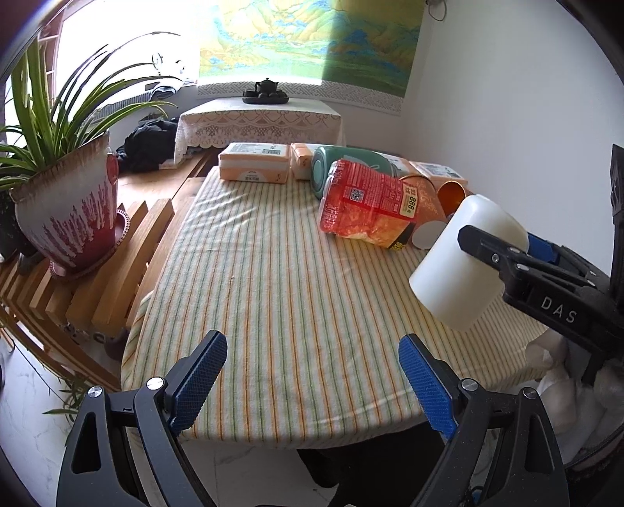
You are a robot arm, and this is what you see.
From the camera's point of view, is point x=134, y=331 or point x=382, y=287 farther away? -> point x=382, y=287
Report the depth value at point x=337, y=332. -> 19.0 centimetres
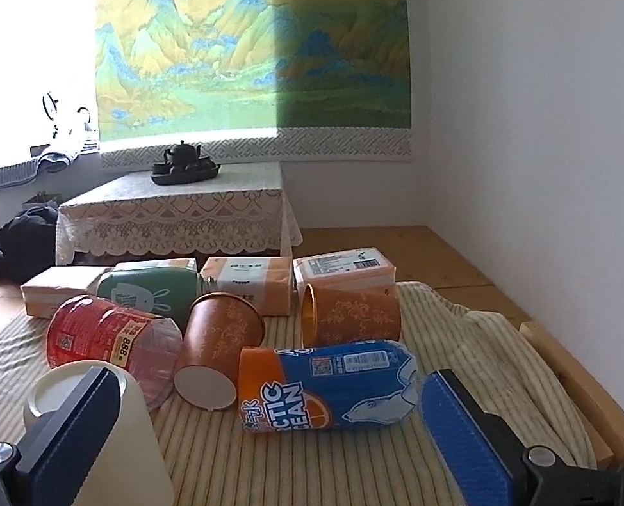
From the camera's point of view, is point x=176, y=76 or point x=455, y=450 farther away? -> point x=176, y=76
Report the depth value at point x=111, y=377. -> 9.9 centimetres
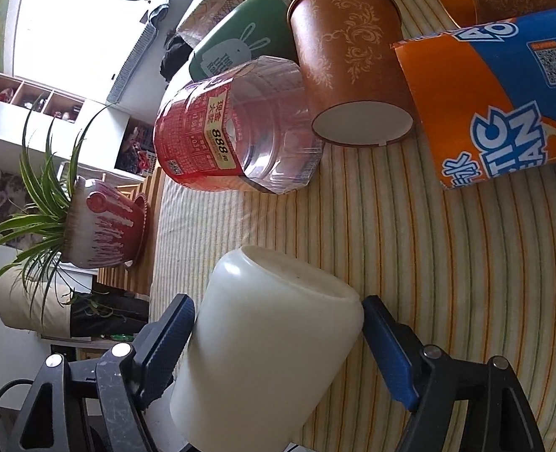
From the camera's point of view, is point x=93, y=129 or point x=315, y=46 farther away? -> point x=93, y=129
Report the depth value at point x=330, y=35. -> 9.8 centimetres
